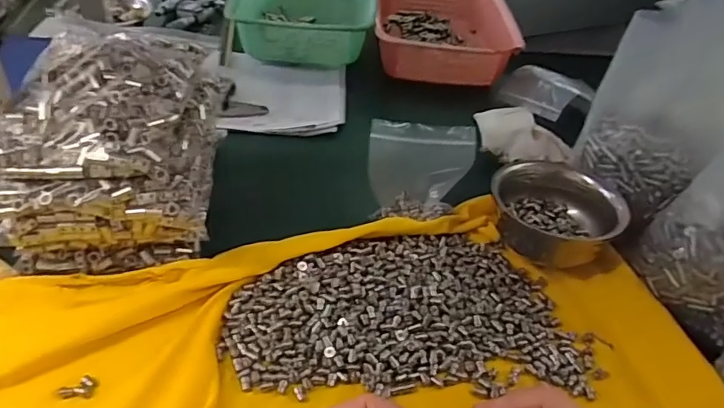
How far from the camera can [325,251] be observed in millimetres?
497

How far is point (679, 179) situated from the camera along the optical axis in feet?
1.668

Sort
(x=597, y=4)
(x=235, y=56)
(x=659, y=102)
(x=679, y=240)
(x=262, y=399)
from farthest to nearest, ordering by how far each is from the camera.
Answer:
(x=597, y=4), (x=235, y=56), (x=659, y=102), (x=679, y=240), (x=262, y=399)

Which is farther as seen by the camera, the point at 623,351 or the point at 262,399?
the point at 623,351

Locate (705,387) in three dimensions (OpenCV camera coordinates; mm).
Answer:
(251, 134, 393)

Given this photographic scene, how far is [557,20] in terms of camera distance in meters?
1.096

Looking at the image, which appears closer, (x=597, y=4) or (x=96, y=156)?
(x=96, y=156)

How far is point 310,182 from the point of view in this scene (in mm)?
702

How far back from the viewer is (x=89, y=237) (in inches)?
16.98

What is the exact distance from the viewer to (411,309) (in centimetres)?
44.9

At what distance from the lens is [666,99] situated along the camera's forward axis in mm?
529

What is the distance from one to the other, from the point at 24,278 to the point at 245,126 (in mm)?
316

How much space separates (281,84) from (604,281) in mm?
493

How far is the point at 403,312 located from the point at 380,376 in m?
0.059

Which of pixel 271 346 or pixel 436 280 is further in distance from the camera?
pixel 436 280

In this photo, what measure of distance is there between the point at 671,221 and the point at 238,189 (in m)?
0.503

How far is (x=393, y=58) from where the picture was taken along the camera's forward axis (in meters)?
0.769

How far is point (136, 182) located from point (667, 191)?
47.8cm

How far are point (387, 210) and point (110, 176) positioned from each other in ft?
0.846

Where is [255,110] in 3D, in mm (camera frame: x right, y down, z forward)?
(-137, -121, 693)

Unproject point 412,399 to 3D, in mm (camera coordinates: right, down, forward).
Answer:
(38, 148, 407)

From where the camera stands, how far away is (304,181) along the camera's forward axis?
702mm

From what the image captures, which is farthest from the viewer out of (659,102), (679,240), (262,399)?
(659,102)
